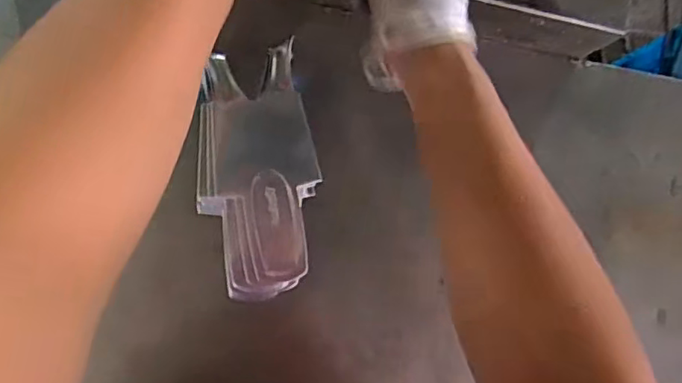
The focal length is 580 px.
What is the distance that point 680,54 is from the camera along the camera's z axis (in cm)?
51.1

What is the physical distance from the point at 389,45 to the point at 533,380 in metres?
0.18

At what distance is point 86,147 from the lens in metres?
0.21

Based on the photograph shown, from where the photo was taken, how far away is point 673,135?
501 mm

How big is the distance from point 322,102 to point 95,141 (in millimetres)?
283

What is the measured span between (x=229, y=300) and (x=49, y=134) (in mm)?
266

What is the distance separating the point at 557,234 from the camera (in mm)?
280

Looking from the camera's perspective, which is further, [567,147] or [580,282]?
[567,147]

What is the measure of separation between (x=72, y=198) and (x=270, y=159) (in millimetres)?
211

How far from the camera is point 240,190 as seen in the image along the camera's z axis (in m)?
0.41

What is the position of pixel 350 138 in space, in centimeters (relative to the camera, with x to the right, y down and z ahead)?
(0.8, -4.4, 48.2)

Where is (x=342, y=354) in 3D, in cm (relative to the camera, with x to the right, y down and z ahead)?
(0.1, 12.9, 45.6)

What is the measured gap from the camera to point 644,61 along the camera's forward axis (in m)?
0.59

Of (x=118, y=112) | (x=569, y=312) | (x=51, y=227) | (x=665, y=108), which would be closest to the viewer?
(x=51, y=227)

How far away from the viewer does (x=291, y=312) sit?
457 mm

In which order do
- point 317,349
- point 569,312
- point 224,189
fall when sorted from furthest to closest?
point 317,349 > point 224,189 > point 569,312

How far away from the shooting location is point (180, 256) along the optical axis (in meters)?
0.44

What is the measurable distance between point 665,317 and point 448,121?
0.32 meters

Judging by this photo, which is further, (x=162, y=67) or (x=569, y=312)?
(x=569, y=312)

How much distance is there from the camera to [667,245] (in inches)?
19.35

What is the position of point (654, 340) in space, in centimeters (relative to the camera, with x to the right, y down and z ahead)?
(26.2, 12.5, 48.4)

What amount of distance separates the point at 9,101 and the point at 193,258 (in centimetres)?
25.4

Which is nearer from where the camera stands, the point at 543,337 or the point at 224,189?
the point at 543,337
